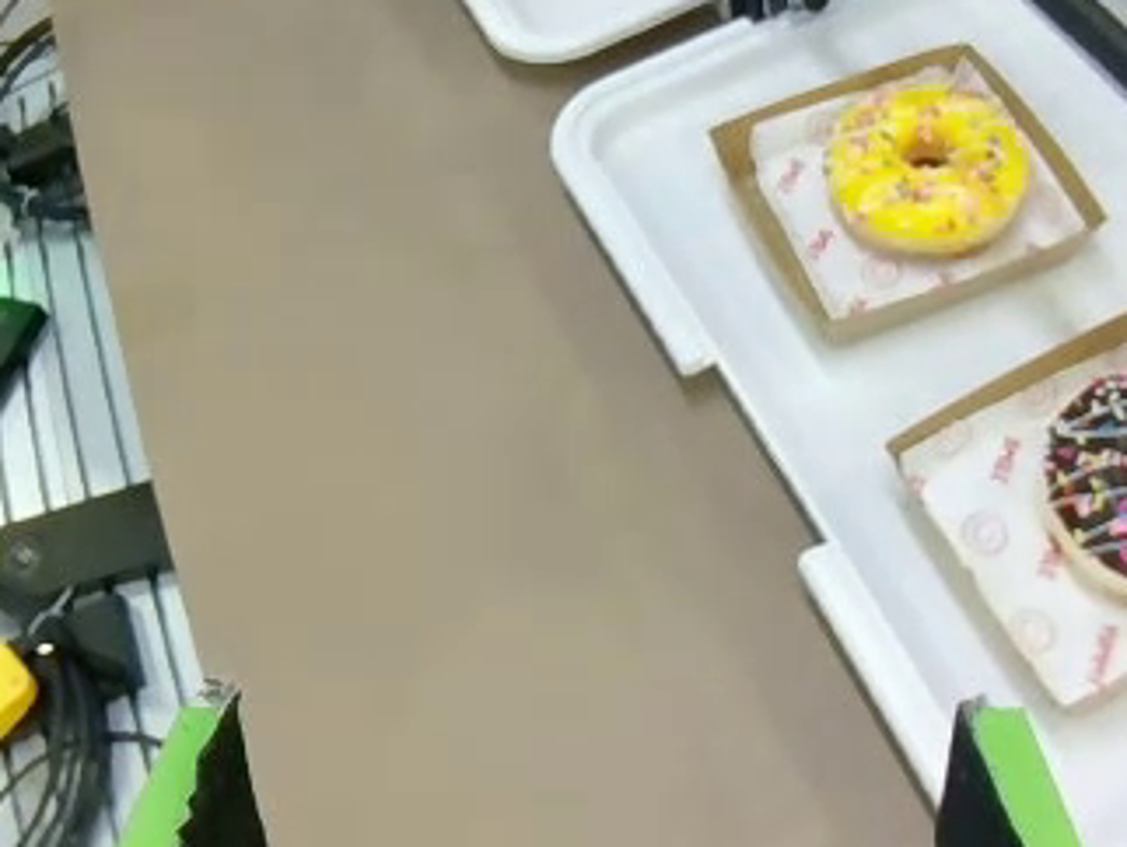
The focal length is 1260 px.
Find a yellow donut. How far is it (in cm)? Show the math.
Position in the image: (925, 159)
Opposite edges: (827, 169), (1027, 169)
Apparent span = 1027 - 827 = 200 px
True span ≈ 9.2 cm
Distance = focal length * true span / apparent span = 1260 * 9.2 / 200 = 58.0 cm
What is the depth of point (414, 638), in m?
0.51
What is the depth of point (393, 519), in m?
0.55
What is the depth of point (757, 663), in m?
0.47
